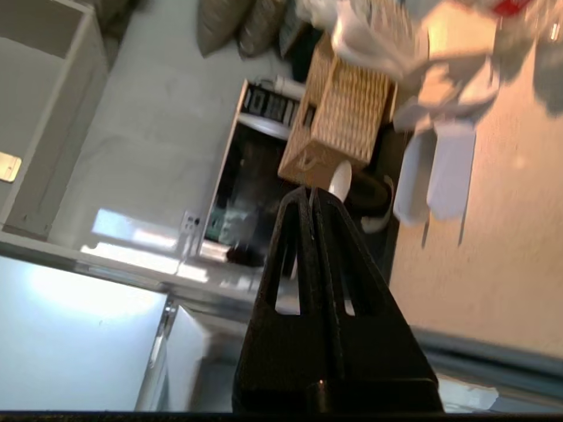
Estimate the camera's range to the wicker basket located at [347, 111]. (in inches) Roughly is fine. 31 in
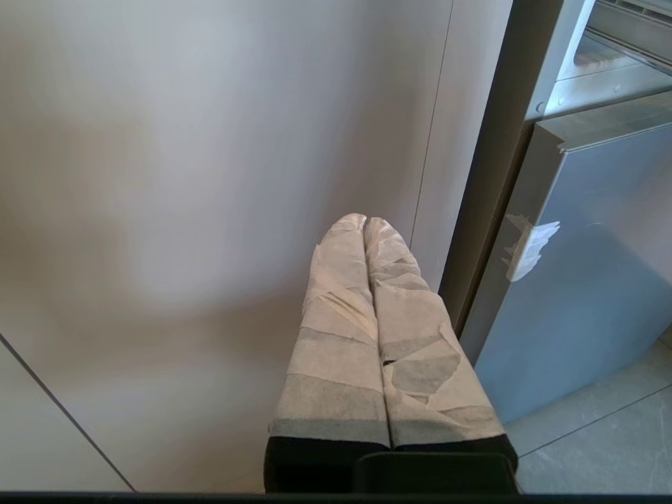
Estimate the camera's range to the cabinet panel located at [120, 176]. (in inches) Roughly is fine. 14 in
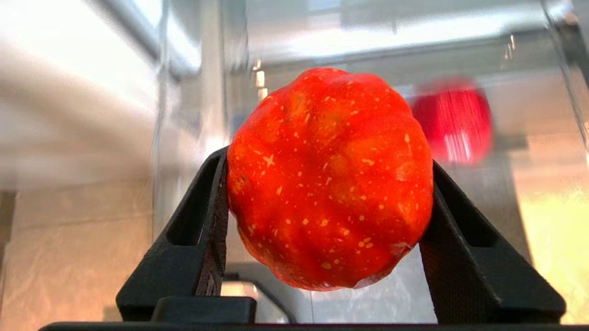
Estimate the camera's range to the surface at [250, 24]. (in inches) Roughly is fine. 15 in
